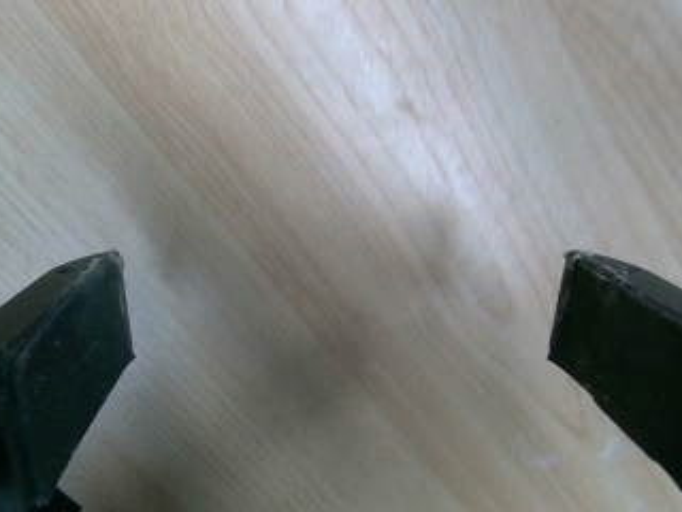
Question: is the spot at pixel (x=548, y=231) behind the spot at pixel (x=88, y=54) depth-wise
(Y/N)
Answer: Y

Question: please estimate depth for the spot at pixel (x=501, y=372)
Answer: approximately 128 millimeters

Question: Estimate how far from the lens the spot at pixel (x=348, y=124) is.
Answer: approximately 108 millimeters

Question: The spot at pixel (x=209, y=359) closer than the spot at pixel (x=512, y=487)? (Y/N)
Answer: Y

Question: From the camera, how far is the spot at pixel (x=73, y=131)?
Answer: approximately 99 millimeters

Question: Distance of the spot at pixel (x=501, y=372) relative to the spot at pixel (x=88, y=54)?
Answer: approximately 127 millimeters

